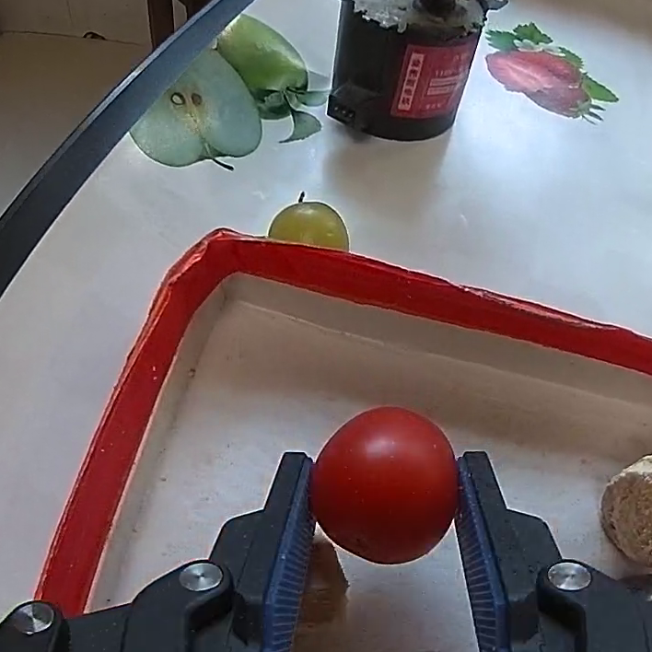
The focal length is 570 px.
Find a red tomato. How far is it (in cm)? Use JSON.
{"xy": [382, 489], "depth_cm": 10.2}
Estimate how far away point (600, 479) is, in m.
0.16
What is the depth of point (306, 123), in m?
0.23
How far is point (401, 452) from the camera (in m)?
0.11
